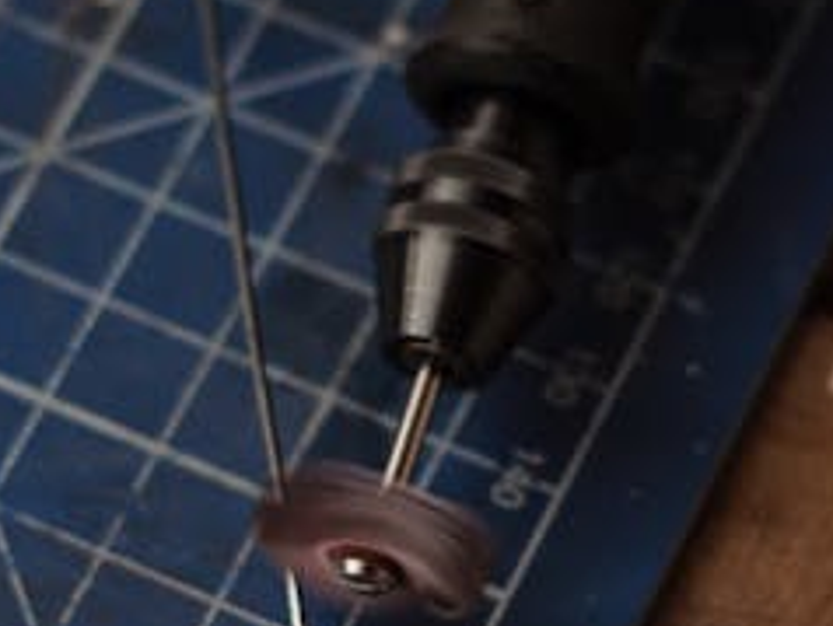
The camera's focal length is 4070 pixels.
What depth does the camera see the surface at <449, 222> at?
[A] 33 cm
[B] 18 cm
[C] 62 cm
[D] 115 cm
A
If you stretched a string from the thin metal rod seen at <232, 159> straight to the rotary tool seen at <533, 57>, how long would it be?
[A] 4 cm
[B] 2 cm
A
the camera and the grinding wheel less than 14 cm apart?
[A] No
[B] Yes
A
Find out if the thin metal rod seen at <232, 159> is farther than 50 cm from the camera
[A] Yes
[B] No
B
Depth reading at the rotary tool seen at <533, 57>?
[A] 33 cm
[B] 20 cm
A
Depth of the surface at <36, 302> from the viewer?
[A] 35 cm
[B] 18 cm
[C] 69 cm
A
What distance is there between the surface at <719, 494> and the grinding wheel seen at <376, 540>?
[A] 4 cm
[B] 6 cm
A
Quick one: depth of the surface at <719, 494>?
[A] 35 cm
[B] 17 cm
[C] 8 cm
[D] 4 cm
A
